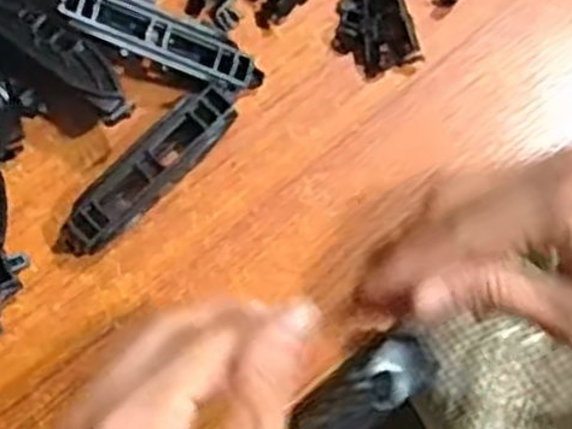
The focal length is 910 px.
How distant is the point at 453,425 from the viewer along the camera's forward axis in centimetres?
41.7

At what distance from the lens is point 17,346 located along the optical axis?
33.0cm

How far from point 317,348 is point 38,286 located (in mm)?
105

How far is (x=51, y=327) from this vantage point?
1.088 feet

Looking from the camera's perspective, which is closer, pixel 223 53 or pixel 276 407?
pixel 276 407

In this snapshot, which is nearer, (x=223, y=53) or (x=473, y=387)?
(x=223, y=53)

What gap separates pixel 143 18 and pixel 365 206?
0.107m

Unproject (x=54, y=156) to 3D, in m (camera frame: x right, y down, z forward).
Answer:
(-0.088, -0.022, 0.346)

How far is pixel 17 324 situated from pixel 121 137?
0.263 feet

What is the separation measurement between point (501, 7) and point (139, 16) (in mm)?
140

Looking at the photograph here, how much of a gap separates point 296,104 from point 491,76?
76 millimetres

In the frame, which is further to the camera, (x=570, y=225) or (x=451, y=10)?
(x=451, y=10)

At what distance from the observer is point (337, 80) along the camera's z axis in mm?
356

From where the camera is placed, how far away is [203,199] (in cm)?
34.3

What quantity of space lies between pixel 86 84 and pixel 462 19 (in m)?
0.148

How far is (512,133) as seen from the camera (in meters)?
0.351

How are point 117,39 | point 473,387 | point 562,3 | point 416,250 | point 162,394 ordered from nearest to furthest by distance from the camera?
point 162,394 → point 416,250 → point 117,39 → point 562,3 → point 473,387

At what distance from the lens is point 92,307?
334 mm

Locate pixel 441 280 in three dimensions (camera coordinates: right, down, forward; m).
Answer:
(0.049, 0.021, 0.294)

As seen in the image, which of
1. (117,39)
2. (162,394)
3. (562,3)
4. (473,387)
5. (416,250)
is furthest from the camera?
(473,387)

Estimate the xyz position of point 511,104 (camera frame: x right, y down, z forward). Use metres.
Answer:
(0.086, -0.042, 0.354)

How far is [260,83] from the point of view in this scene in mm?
352

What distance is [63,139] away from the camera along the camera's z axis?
1.141 feet
